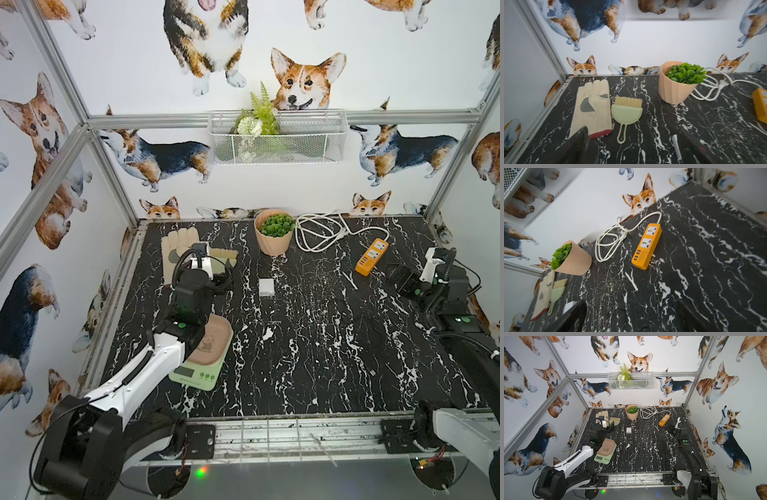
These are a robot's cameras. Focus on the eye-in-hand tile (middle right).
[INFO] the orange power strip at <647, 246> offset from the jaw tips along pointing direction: 22.2 cm
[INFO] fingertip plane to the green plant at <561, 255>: 23.8 cm
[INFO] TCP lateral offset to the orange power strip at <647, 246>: 5.0 cm to the right
